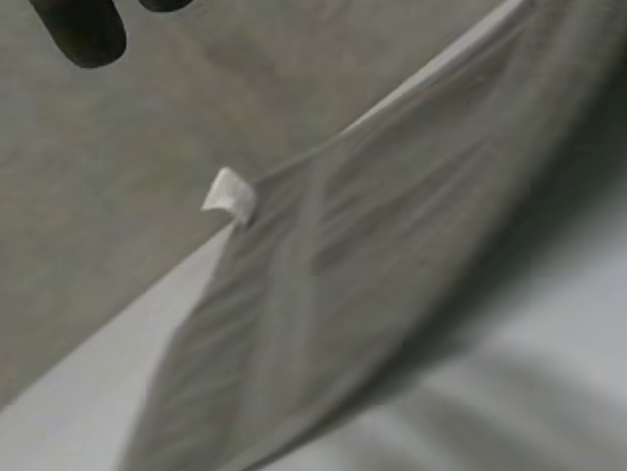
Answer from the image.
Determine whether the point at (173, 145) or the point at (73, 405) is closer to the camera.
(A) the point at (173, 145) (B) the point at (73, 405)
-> B
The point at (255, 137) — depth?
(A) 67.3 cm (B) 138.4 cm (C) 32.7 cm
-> A
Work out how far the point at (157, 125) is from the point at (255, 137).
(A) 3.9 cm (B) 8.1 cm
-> B
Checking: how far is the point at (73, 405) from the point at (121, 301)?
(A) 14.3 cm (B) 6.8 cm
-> A
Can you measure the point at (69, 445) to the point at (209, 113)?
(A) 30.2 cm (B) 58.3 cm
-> A
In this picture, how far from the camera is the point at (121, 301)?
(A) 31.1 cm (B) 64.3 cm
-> B
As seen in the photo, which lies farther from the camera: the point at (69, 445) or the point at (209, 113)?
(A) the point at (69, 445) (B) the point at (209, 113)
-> B
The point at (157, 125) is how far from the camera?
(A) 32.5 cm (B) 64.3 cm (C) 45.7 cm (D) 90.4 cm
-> B
